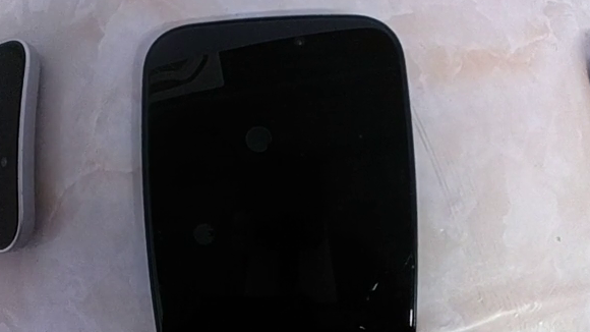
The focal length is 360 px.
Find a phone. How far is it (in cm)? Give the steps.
Pixel: (278, 139)
Endpoints: (146, 225), (415, 219)
Span in pixels = √((415 - 146)² + (225 - 219)²) = 269 px
Actual span ≈ 7.3 cm
Distance = focal length × actual span / span in pixels = 360 × 7.3 / 269 = 9.8 cm
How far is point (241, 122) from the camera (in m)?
0.09
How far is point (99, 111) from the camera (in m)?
0.10
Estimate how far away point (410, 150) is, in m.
0.09
